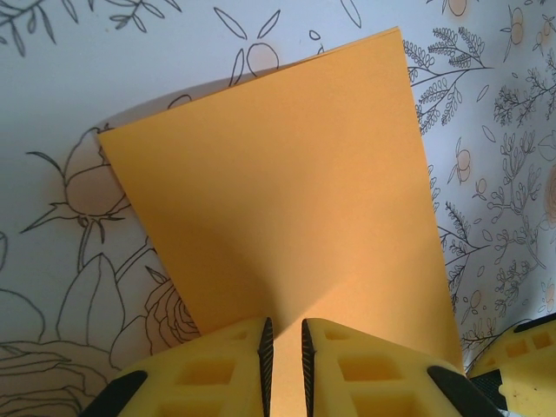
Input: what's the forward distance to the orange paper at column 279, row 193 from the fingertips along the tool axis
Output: ~1.6 cm.
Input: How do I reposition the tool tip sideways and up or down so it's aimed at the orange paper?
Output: Left 0.2 cm, up 3.5 cm.
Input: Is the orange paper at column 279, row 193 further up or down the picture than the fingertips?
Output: Up.
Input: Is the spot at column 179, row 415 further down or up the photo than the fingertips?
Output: Down.
